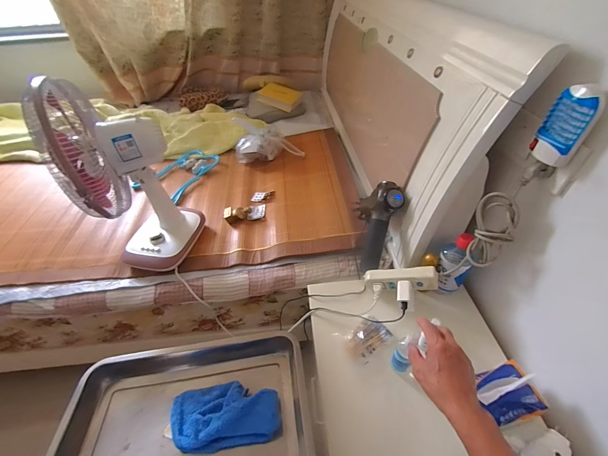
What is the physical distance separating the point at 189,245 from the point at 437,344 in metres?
0.750

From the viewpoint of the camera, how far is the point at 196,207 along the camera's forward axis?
3.657 ft

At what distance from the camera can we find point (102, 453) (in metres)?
0.528

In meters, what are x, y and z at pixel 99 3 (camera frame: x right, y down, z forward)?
(-1.118, -1.226, 1.537)

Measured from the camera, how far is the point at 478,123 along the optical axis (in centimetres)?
54.6

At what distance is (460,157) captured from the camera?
583 millimetres

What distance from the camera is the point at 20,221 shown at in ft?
3.558

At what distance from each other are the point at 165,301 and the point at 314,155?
2.712 feet

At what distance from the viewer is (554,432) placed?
1.618 feet

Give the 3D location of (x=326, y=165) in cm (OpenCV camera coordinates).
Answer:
(9.5, -26.3, 122.0)

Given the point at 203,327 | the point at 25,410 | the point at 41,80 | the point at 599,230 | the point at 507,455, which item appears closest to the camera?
the point at 507,455

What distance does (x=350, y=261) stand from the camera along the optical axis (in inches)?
35.12

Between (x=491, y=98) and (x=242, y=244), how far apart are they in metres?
0.748

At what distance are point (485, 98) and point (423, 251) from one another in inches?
14.11

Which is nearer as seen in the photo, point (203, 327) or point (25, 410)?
point (203, 327)

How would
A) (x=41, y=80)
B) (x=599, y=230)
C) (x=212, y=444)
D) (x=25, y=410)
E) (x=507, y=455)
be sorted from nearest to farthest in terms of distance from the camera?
(x=507, y=455) < (x=599, y=230) < (x=212, y=444) < (x=41, y=80) < (x=25, y=410)

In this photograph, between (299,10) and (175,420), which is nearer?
(175,420)

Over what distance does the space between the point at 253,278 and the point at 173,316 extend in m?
0.293

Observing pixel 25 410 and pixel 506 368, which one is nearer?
pixel 506 368

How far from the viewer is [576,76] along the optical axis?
1.555 ft

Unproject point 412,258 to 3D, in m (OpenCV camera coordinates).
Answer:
(0.277, 0.080, 0.753)

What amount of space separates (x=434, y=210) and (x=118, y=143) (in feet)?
2.506

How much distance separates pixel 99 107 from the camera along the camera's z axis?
146.5 centimetres
